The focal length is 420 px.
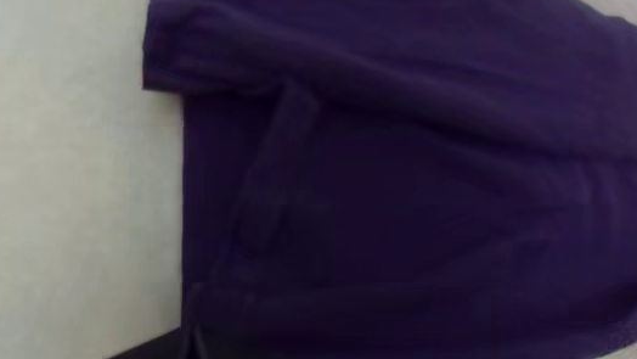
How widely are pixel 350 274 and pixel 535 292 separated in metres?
0.133

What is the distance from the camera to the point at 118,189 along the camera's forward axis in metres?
0.159

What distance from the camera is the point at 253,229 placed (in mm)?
173

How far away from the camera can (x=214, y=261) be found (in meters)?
0.166

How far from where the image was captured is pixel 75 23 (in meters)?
0.167

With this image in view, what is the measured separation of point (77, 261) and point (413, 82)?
0.181m

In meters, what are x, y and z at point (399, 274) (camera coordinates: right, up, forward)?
(0.041, -0.044, 0.199)

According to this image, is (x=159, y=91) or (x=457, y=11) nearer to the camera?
(x=159, y=91)

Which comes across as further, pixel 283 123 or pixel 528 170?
pixel 528 170

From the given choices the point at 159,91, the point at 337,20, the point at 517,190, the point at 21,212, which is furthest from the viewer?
the point at 517,190

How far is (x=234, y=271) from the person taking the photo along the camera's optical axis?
16.7cm

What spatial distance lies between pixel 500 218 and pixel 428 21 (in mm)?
120

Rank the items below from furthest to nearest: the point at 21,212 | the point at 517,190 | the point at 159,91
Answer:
the point at 517,190 → the point at 159,91 → the point at 21,212

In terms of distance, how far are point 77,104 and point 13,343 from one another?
0.359 feet

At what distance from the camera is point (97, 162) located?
0.158 meters

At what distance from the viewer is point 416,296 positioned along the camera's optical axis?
0.202 meters

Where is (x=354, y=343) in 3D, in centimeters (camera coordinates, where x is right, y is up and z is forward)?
(2.0, -7.5, 18.6)

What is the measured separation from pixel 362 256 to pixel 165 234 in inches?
3.53

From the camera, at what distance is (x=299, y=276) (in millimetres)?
180

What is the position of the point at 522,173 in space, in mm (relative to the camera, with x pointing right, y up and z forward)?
(128, 7, 238)

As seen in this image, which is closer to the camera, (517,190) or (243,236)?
(243,236)

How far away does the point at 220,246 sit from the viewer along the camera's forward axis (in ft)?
0.550

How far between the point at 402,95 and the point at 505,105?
3.24 inches
